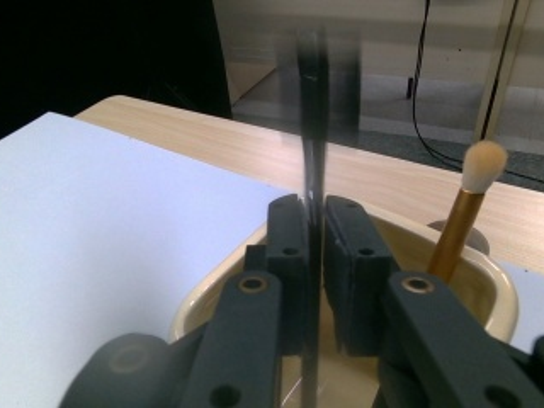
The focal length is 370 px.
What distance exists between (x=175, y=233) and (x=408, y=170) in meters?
0.218

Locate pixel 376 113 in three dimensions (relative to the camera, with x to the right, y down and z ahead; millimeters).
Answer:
(467, -406, 1636)

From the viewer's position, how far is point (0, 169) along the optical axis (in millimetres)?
428

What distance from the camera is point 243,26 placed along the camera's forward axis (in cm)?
152.5

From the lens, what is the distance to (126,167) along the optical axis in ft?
1.272

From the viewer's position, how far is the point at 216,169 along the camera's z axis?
36.2 cm

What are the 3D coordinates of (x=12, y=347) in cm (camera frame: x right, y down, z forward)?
(-17.3, 9.6, 24.9)

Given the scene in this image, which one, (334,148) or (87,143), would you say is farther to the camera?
(87,143)

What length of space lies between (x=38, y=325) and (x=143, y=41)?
127.8cm

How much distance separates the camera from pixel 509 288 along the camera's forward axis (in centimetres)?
10.4

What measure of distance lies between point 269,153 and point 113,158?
0.171 m

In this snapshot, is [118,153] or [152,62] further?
[152,62]

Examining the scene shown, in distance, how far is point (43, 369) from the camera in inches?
9.15

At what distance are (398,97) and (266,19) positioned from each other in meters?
0.694

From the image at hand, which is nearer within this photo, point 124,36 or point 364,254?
point 364,254

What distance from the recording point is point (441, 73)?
125.6 centimetres

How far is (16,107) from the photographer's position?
3.373ft
